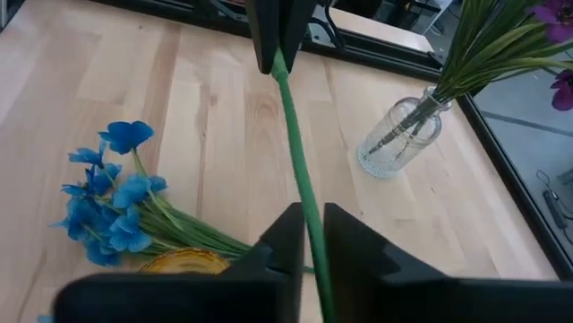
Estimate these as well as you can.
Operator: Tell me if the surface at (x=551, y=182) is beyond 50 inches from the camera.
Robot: yes
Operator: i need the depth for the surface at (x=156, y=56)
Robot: approx. 15.1 inches
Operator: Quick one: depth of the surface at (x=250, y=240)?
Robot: approx. 11.3 inches
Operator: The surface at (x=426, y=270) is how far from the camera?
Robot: approx. 2.4 inches
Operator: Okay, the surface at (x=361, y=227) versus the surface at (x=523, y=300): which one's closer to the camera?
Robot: the surface at (x=523, y=300)
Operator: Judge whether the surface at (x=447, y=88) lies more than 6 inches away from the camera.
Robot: yes
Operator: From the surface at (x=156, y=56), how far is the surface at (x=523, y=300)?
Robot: approx. 17.0 inches
